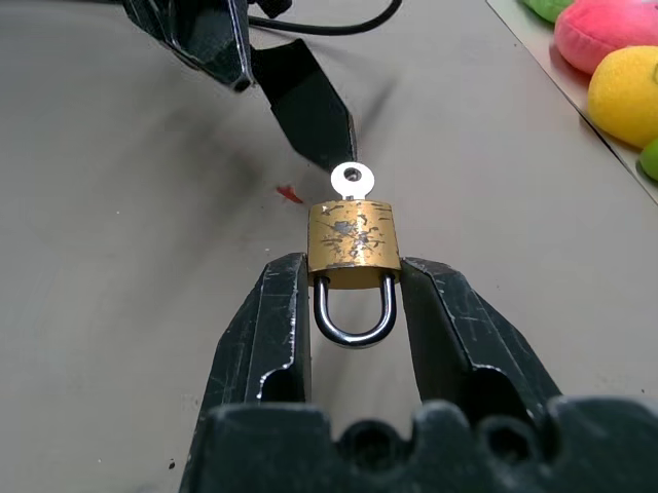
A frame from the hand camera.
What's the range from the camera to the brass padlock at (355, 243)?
10.1 centimetres

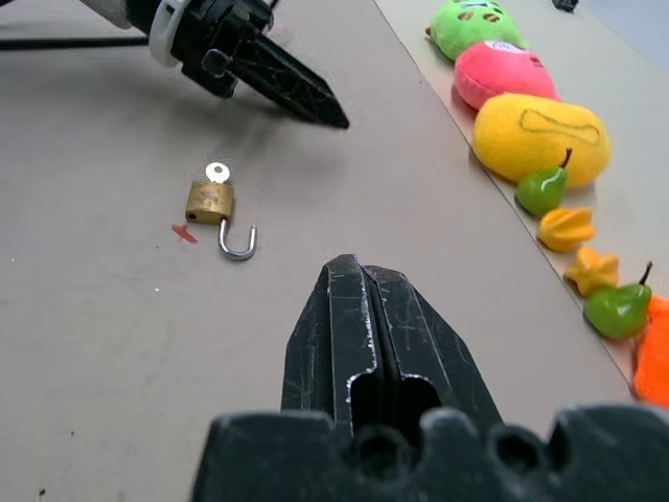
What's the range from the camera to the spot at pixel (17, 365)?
15.4 centimetres

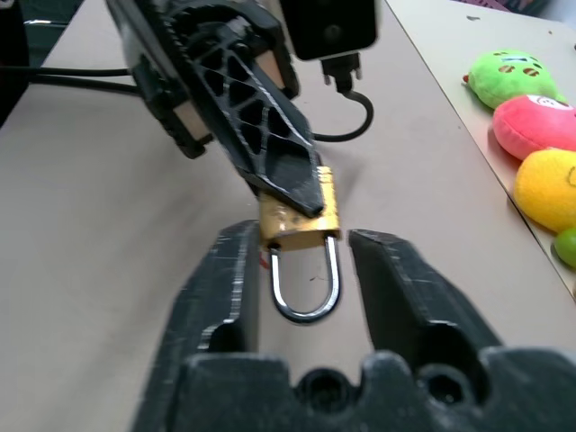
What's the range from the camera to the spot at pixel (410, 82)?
38.0 centimetres

